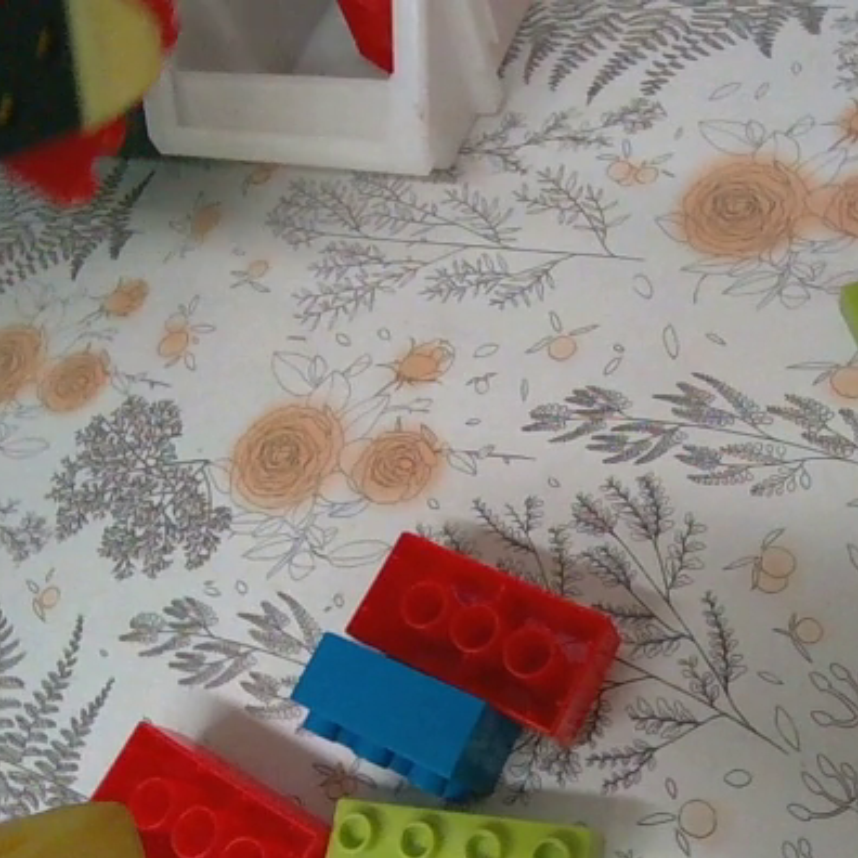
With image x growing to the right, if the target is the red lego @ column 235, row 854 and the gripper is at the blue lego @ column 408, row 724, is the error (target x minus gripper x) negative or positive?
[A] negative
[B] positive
[A] negative
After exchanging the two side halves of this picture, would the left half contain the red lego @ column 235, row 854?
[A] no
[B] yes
[A] no
